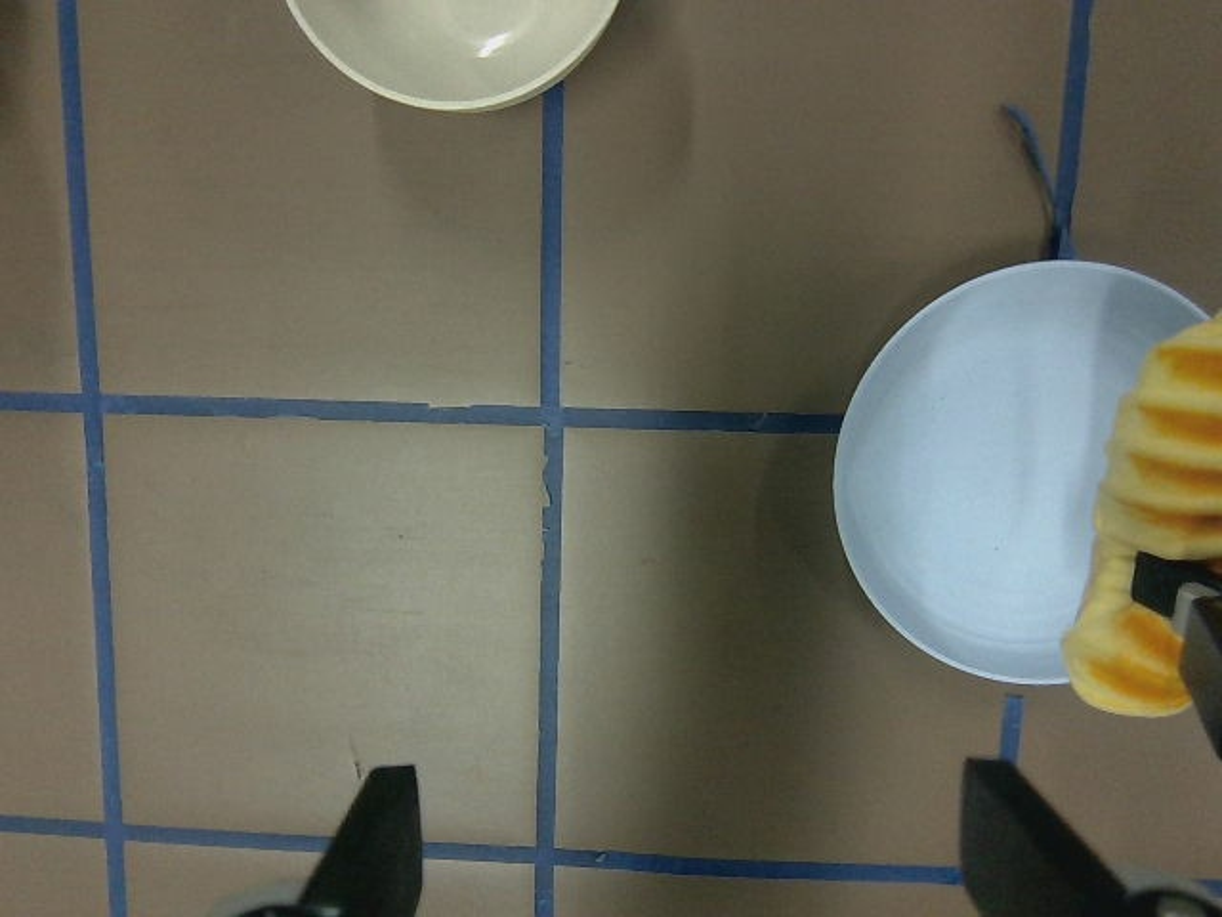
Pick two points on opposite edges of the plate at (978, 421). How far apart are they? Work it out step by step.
Real size: about 18.8 cm
Opposite edges: (918, 644), (1064, 262)
Apparent size = sqrt((1064 - 918)^2 + (644 - 262)^2) = 409 px
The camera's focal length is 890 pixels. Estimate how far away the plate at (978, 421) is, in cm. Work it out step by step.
Depth = focal length * real size / apparent size = 890 * 18.8 / 409 = 40.9 cm
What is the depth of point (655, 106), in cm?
42.1
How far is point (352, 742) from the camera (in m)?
0.475
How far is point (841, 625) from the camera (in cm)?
45.4
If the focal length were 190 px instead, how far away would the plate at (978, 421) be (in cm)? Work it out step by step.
Depth = focal length * real size / apparent size = 190 * 18.8 / 409 = 8.7 cm
